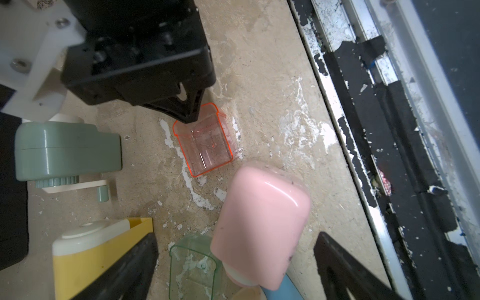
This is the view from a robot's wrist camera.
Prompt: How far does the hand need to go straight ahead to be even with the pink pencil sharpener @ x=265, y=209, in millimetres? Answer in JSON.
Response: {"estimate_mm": 15}

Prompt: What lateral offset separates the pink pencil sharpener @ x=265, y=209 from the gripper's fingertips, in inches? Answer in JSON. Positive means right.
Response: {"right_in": 0.7}

